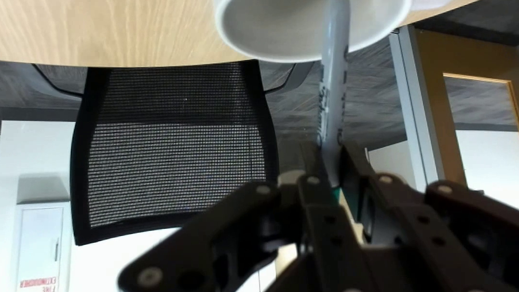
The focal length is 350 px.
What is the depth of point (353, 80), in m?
2.713
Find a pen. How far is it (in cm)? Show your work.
Pixel: (335, 67)
Opposite edges: (319, 87), (345, 89)
Span in the image = √((345 − 319)² + (89 − 87)²) = 26 px
True span ≈ 1.2 cm
Distance from the camera = focal length × true span ÷ span in the image = 350 × 1.2 ÷ 26 = 16.2 cm
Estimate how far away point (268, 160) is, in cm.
88.7
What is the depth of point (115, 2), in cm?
29.2
